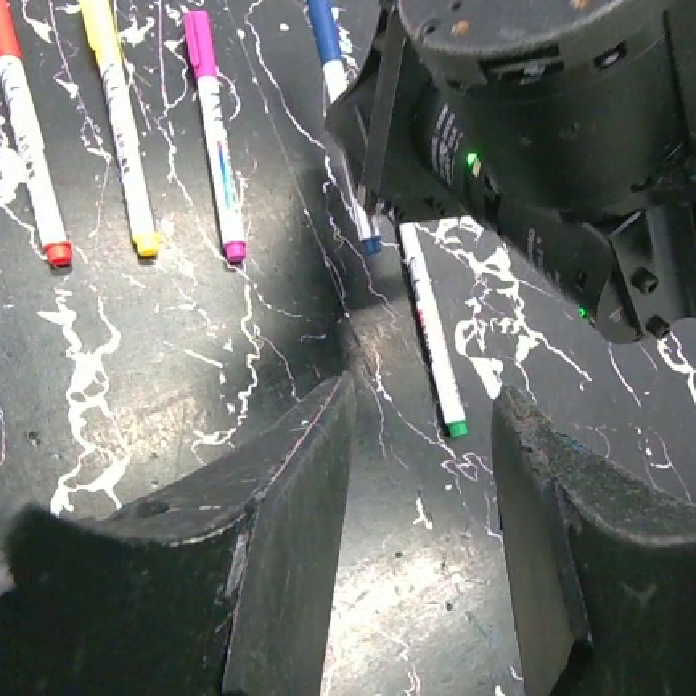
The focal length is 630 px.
Pushing the pink-ended pen @ <198, 21> away from the blue-ended pen @ <319, 5>: left or right, camera view? left
After rotating the image 360 degrees, is the pink-ended pen @ <198, 21> on the left or right of the blue-ended pen @ <319, 5>? left
